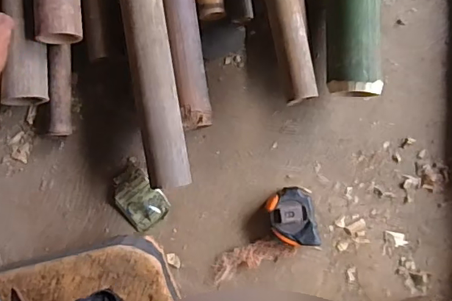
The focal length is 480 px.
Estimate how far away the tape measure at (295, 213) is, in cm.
59.2
